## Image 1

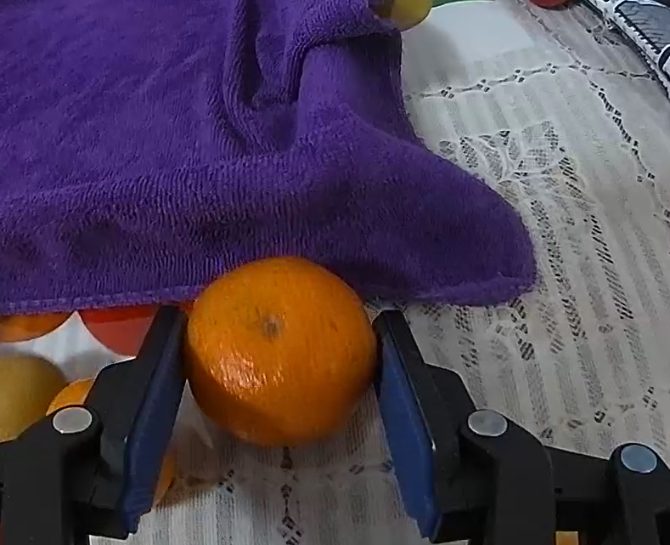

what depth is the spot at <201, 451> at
123mm

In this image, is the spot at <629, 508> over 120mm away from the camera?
no

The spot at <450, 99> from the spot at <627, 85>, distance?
74mm

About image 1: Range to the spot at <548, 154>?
159mm

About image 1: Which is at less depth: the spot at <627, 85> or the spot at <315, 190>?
the spot at <315, 190>

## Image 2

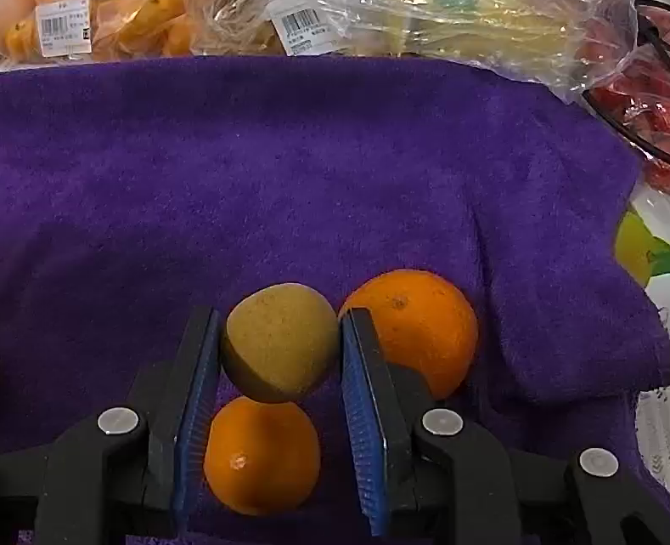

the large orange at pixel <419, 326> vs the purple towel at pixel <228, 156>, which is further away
the purple towel

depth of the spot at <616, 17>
169mm

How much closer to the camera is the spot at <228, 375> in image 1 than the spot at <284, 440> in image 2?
25mm

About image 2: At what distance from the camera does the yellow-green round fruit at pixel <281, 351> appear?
107mm

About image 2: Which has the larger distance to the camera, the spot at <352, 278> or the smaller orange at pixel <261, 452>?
the spot at <352, 278>

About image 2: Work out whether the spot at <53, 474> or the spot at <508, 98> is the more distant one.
the spot at <508, 98>

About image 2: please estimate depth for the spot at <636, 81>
221mm

